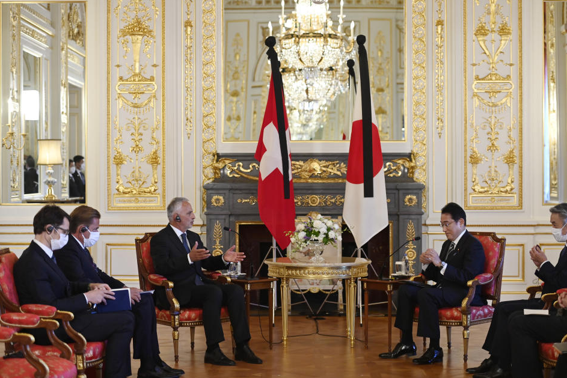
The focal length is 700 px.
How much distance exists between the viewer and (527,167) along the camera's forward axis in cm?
791

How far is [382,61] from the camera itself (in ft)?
26.5

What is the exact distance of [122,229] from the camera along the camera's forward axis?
26.0 ft

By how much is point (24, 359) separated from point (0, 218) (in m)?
4.85

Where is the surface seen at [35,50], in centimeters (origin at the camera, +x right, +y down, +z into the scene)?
(-287, -160, 809)

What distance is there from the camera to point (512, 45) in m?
7.92

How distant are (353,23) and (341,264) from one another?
9.76 feet

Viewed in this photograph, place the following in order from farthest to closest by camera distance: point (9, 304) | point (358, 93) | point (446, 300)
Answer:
point (358, 93) → point (446, 300) → point (9, 304)

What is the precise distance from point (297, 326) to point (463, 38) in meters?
3.74

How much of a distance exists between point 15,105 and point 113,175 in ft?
4.63

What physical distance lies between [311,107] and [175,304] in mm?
3376

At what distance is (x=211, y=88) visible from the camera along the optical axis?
7.98 m

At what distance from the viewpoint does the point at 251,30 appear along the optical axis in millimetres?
8111

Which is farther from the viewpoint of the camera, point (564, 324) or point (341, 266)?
point (341, 266)

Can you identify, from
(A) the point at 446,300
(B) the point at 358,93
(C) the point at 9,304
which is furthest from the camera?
(B) the point at 358,93

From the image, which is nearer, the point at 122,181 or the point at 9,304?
the point at 9,304

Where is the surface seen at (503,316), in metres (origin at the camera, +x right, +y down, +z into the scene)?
(1.54, 0.89, 4.91)

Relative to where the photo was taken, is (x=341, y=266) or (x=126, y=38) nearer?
(x=341, y=266)

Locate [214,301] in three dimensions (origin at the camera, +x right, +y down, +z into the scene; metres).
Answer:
(-0.53, 0.87, 5.38)

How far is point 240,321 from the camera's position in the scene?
548 centimetres

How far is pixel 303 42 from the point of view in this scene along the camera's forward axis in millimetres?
7554

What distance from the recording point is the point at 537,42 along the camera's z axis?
26.0ft

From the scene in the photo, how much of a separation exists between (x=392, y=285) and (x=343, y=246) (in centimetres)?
246
